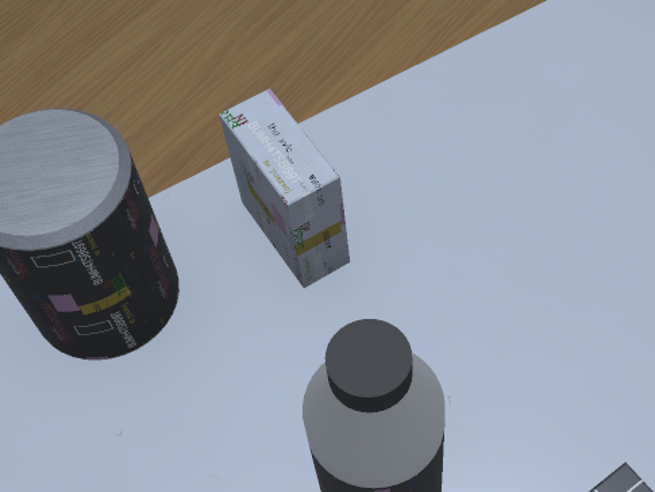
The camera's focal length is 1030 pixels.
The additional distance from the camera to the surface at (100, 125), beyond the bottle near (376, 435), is 0.090 m.
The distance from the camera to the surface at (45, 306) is 0.470 m.
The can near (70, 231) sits 0.427 m from the camera.
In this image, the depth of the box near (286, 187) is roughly 0.471 m.
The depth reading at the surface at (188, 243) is 0.550 m.
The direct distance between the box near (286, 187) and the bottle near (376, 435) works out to 0.147 m.
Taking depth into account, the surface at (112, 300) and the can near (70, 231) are 0.056 m apart.
